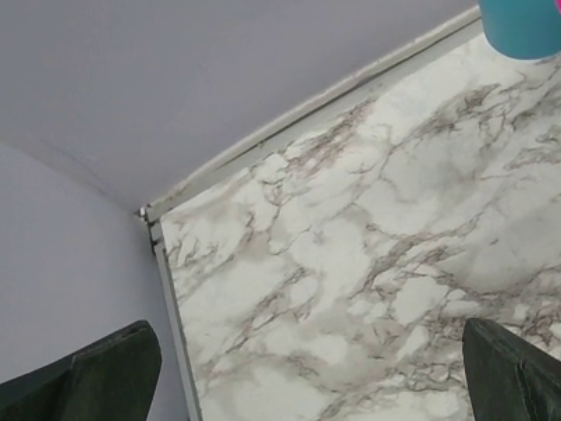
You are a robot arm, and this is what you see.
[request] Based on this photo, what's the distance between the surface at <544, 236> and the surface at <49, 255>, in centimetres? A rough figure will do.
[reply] Looks like 49 centimetres.
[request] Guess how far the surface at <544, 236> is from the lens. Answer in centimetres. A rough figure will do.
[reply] Looks like 49 centimetres.
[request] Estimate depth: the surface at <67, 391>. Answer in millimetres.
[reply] I'd say 100 millimetres.
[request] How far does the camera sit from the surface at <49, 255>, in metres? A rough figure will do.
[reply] About 0.59 metres from the camera.
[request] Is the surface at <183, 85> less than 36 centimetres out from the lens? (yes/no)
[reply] no
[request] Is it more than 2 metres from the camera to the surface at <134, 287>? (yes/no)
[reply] no
